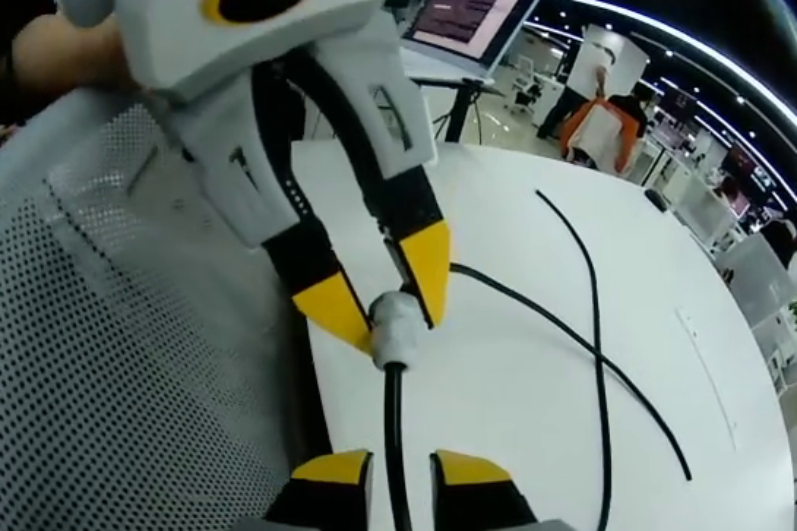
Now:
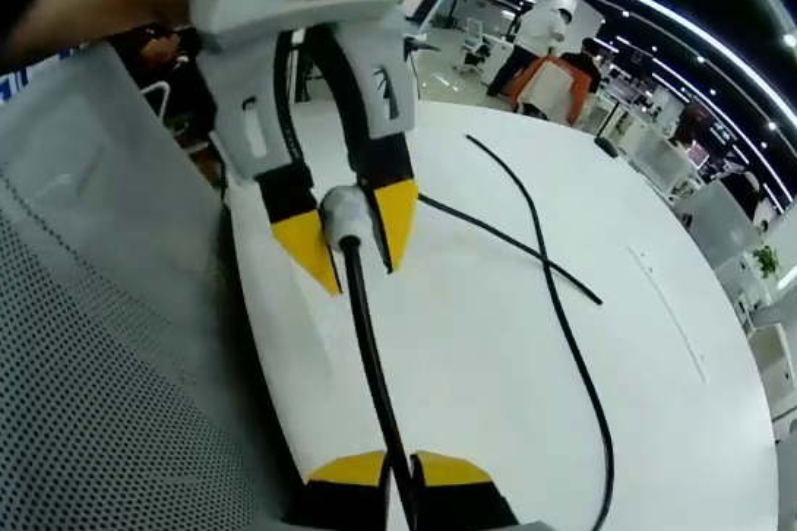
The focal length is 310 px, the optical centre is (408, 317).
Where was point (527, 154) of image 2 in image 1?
[584, 209]
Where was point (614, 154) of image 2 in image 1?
[664, 207]
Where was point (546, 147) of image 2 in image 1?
[601, 201]
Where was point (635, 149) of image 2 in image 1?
[680, 199]
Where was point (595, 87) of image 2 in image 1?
[642, 131]
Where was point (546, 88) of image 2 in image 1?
[595, 133]
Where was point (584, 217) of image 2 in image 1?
[635, 278]
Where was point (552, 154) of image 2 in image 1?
[606, 209]
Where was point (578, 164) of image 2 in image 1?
[630, 220]
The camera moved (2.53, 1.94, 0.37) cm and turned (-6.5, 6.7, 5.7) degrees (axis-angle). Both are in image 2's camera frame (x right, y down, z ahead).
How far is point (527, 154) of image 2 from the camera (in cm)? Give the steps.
Match in image 1: (584, 209)
Lens distortion: too large to triangulate
Depth ≈ 50.1 cm
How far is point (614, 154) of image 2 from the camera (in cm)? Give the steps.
Match in image 1: (664, 207)
Lens distortion: too large to triangulate
Depth ≈ 74.6 cm
